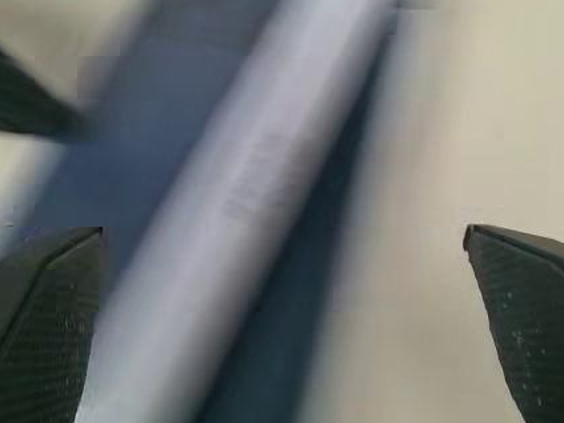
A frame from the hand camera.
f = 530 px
Q1. Is the spot at <538, 287> nearer to the point the photo was taken from than the spot at <2, 78>? Reply YES or NO.
A1. YES

Q2. Please give distance of the spot at <42, 246> from the spot at <391, 100>. Give it in millimetres. No need to be exact. Leave out the unit.
A2. 114

Q3. Find out if the spot at <66, 420> is farther than 100 mm from the camera
Reply YES or NO.
A3. NO

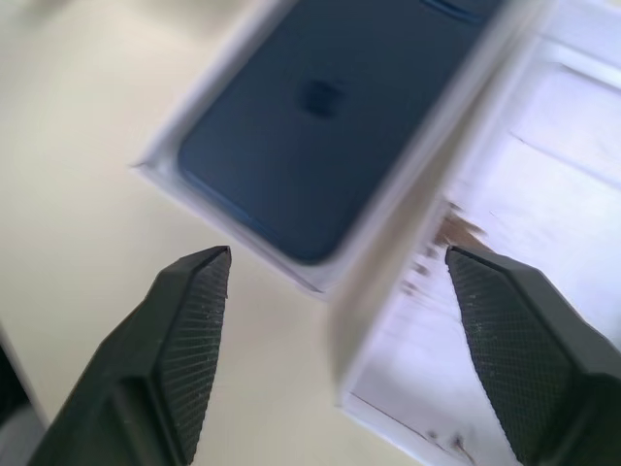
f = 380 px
Q4. Is the spot at <612, 251> nearer to the point the photo was taken from than the spot at <196, 313>? Reply YES or NO.
A4. NO

Q5. Please give distance of the spot at <612, 251> from the spot at <196, 313>. Give it in millimetres. No need to be exact. Leave out the unit.
A5. 167

Q6. Find out if the spot at <224, 288> is farther than 130 mm from the camera
Reply YES or NO.
A6. NO

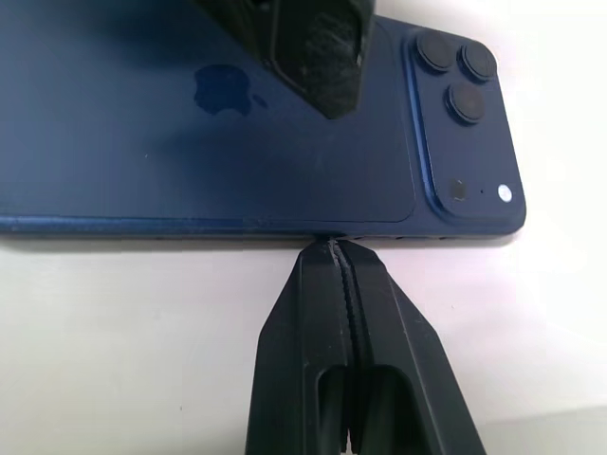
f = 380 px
Q7. Please give distance of the spot at <188, 382> from the spot at <152, 307>. Give it in millimetres. No need to be exact. Leave out the unit.
A7. 19

Q8. Find out if the spot at <188, 382> is farther than 100 mm from the camera
Reply YES or NO.
A8. NO

